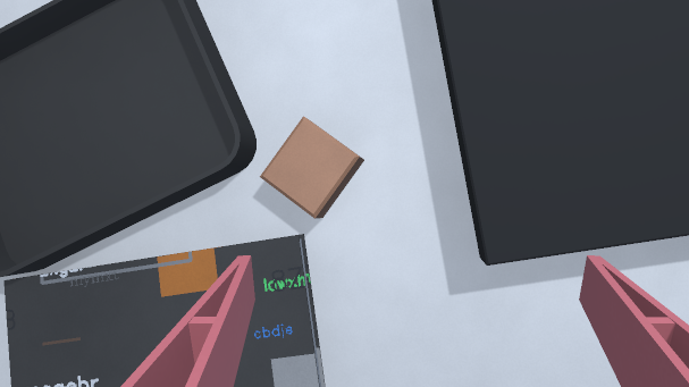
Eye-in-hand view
Q1. Starting from the current fingertip position, how should the arm move in the gripper frame to reach the box at x=582, y=52? Reply in plain English.
A1. 0.073 m to the right, 0.018 m up and 0.118 m forward to reach the box at x=582, y=52.

Q2. What's the distance between the gripper's fingertips and the tray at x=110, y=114? Tell me briefly.
A2. approx 0.210 m

Q3. How much approach distance remains between the fingertips and the block at x=311, y=168? Tell me briefly.
A3. Roughly 0.122 m.

Q4. Please report the left/right offset of the block at x=311, y=168 from the gripper. Tell me briefly.
A4. Something like 0.033 m to the left.

Q5. the move, not forward, that aims the claw at the spot at pixel x=462, y=43? Answer in a sentence.
A5. The move is 0.028 m to the right and 0.020 m up.

Q6. The spot at pixel x=148, y=103: still ahead of the fingertips after they advance 0.38 m in the direction they face?
A6. No

Q7. The spot at pixel x=148, y=103 is on the left or the right of the end effector? Answer in a sentence.
A7. I'd say left.

Q8. I'd like the distance from the camera to the spot at pixel x=462, y=43. Tell me briefly.
A8. Around 0.215 m.

